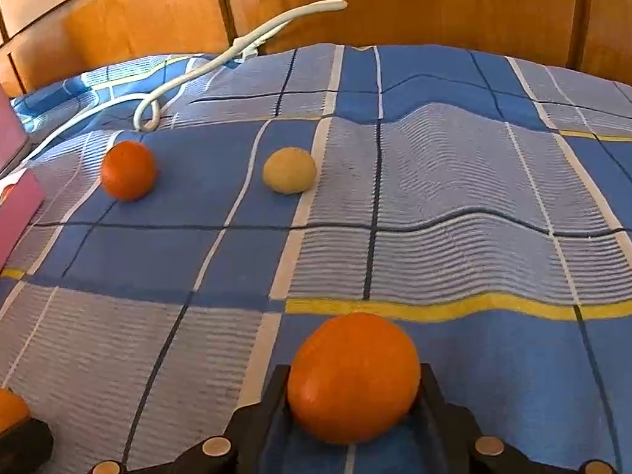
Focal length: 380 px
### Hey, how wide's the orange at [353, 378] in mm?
38mm

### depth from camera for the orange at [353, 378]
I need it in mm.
93mm

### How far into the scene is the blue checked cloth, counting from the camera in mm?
149mm

